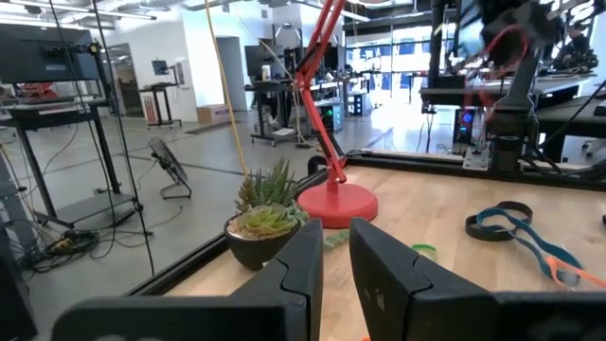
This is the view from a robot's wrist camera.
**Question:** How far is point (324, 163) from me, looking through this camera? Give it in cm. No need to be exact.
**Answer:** Its depth is about 74 cm.

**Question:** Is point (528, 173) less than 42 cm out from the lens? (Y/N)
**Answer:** N.

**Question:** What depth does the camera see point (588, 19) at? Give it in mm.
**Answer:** 417 mm from the camera.

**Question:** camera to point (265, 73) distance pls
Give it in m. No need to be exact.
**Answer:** About 3.55 m from the camera.

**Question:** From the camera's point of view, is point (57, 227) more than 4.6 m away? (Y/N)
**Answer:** N.

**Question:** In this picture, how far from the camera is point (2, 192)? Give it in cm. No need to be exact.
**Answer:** Somewhere near 176 cm.

